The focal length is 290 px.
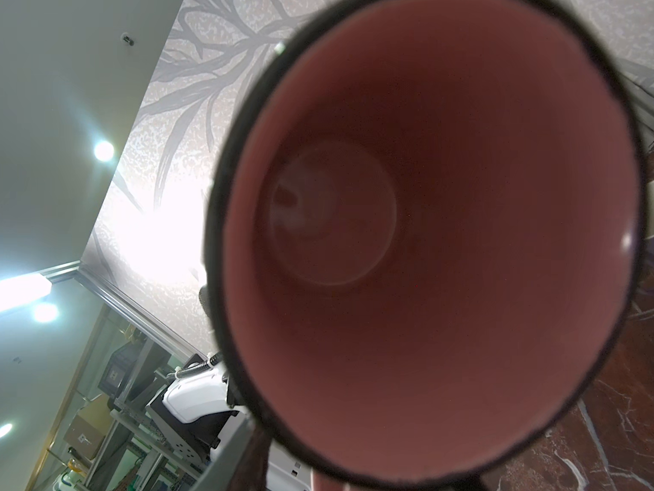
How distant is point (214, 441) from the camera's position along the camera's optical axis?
422 mm

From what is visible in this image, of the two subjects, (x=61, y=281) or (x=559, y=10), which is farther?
(x=61, y=281)

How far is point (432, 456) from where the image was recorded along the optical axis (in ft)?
0.199

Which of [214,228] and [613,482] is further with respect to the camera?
[613,482]

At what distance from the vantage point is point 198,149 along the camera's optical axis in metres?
0.712

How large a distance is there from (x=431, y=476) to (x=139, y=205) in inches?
34.99

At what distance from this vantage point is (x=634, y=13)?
0.412 m

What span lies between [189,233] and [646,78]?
38.60 inches

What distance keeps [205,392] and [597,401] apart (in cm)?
46.4

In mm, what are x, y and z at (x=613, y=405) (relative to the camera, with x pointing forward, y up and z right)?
(313, -166, 320)

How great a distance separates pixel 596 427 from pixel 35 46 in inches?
96.95

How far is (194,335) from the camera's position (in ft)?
2.690

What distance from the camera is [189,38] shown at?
66.6 centimetres

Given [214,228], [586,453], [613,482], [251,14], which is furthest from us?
[251,14]

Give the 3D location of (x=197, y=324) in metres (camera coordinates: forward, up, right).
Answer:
(0.811, -0.205, -0.356)

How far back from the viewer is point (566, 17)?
0.180 feet

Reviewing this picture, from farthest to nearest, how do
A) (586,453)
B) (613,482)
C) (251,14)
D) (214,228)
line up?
(251,14) → (586,453) → (613,482) → (214,228)

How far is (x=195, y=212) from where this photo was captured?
746 mm

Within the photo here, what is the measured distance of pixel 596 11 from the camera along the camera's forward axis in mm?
443

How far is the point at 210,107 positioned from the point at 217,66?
8.5 centimetres

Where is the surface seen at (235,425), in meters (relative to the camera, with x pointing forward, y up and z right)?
(0.419, -0.242, -0.130)

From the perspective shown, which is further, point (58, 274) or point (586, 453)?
point (58, 274)

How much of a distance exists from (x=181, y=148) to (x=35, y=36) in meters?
1.585
